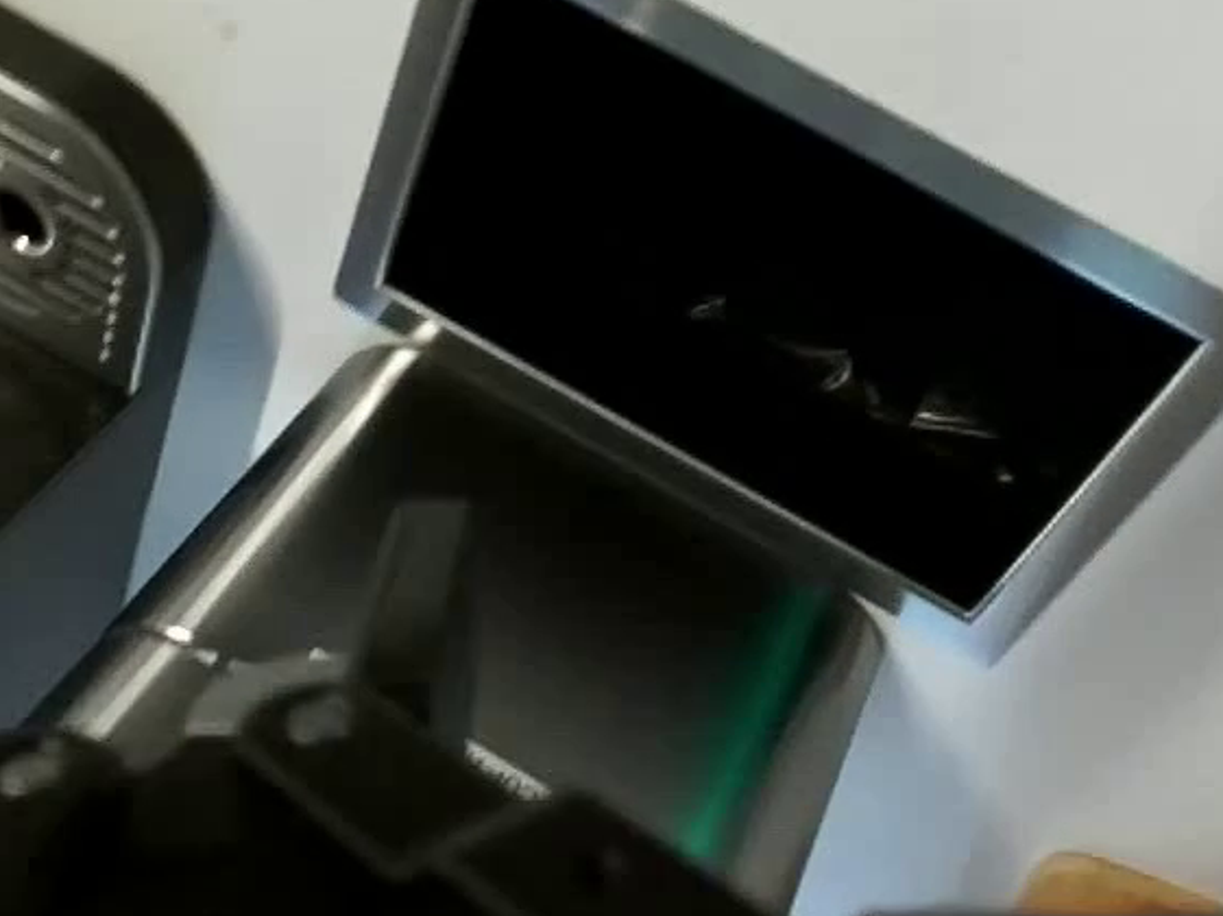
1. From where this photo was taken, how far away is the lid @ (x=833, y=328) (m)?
roughly 0.541 m
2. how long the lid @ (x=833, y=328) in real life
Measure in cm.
roughly 28.8 cm
